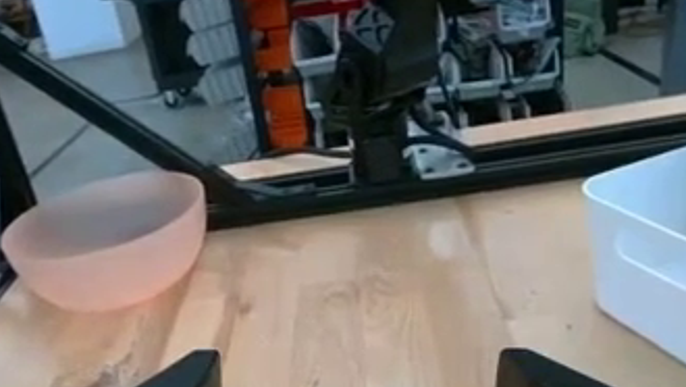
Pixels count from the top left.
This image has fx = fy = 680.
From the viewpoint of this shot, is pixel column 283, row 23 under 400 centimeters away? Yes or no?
yes

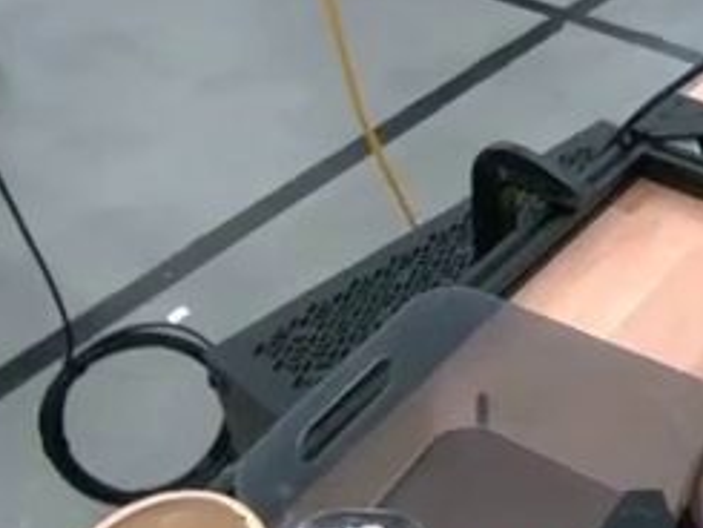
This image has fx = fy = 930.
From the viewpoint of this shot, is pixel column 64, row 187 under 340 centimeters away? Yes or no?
yes

